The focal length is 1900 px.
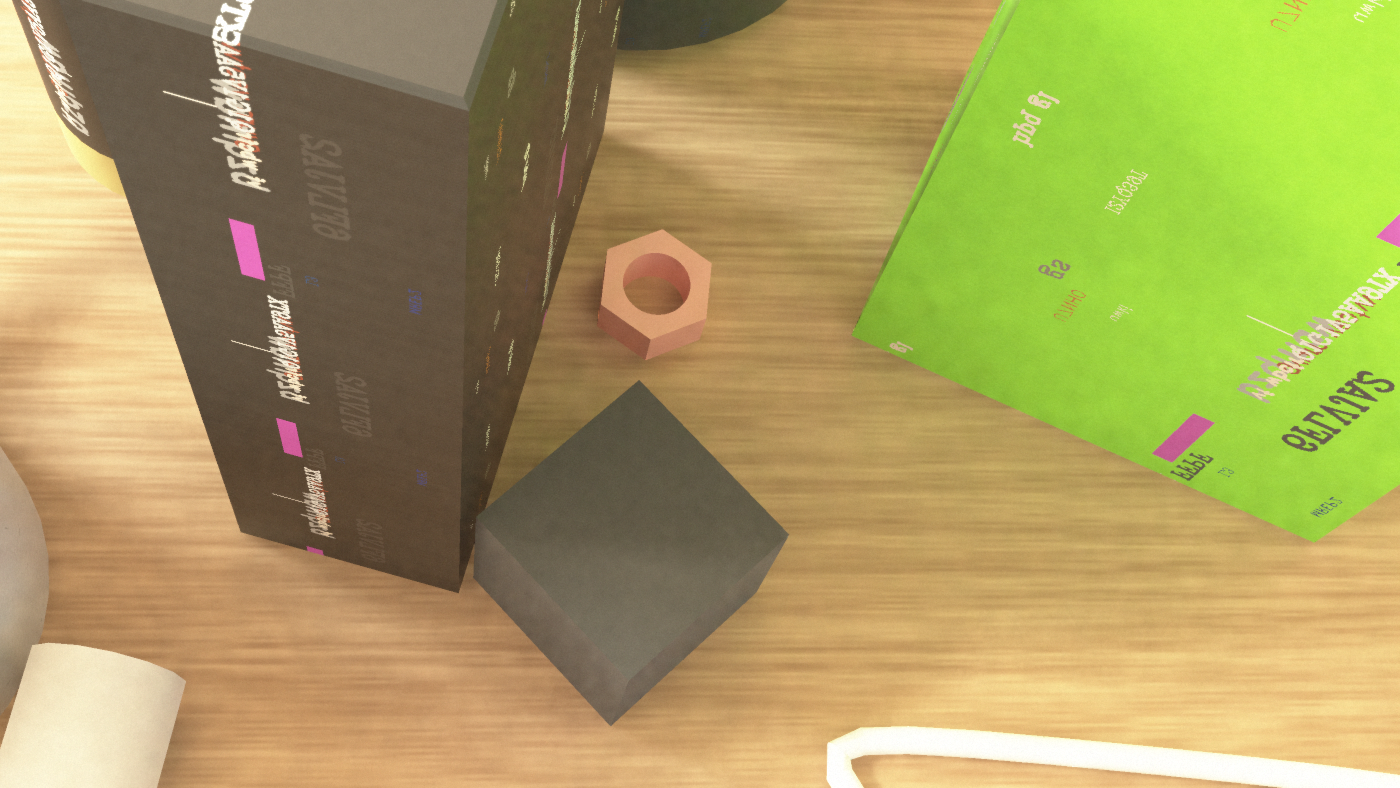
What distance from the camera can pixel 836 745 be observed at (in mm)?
324

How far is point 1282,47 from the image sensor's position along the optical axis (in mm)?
239

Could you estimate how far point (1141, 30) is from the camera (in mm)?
247

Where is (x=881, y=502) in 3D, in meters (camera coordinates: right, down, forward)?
(0.033, 0.020, 0.346)

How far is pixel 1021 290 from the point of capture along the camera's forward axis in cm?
31.7

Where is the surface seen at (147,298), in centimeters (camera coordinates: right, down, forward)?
(-10.0, -1.7, 34.3)

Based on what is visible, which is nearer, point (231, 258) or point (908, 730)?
point (231, 258)

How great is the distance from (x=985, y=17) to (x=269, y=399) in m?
0.189

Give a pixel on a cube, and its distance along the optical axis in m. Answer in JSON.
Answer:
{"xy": [624, 551], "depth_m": 0.300}

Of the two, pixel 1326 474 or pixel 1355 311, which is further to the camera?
pixel 1326 474

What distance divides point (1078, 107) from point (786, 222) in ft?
0.344

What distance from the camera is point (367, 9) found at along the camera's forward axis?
6.93 inches

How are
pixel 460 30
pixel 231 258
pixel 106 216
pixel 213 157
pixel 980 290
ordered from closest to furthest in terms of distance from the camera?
pixel 460 30, pixel 213 157, pixel 231 258, pixel 980 290, pixel 106 216

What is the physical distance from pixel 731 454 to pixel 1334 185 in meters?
0.125

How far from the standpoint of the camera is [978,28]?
38.6 cm

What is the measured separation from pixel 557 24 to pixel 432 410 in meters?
0.054

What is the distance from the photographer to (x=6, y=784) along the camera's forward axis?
0.944 feet

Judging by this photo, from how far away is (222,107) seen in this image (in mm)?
186
